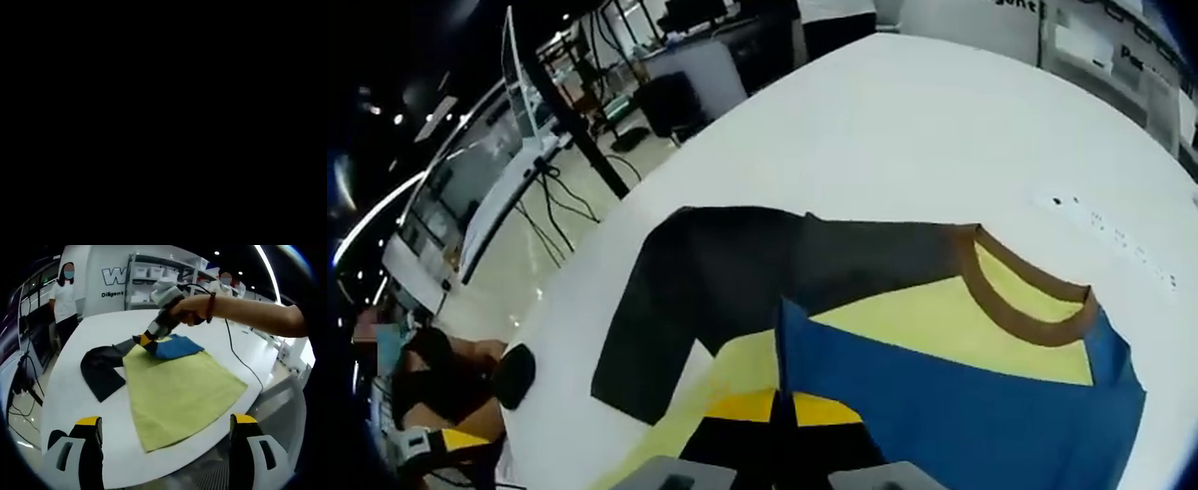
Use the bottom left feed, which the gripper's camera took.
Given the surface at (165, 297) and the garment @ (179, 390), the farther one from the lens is the garment @ (179, 390).
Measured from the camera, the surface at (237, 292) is 284.3 centimetres away.
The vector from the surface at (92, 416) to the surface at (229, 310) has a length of 37.6 centimetres.
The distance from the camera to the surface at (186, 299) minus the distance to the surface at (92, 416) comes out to 3.1 centimetres.
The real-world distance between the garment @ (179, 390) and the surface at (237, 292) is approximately 491.2 centimetres.
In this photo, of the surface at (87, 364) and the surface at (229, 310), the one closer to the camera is the surface at (229, 310).
